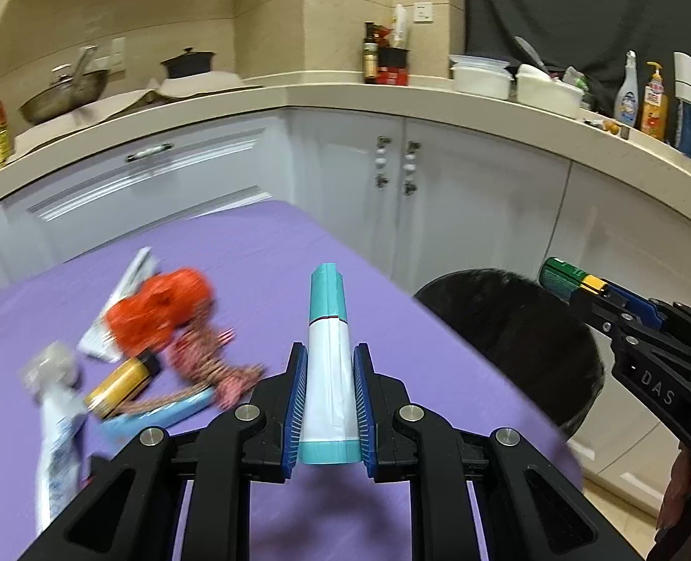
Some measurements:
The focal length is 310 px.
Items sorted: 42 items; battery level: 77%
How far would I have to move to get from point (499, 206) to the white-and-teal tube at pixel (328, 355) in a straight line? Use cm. Roughly 52.9 centimetres.
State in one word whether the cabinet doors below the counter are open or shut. Shut
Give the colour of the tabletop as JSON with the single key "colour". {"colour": "purple"}
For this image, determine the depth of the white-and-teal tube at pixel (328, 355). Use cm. 11.5 centimetres from the camera.
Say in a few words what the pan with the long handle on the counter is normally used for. Cooking food
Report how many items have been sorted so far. So far, 42 items have been sorted.
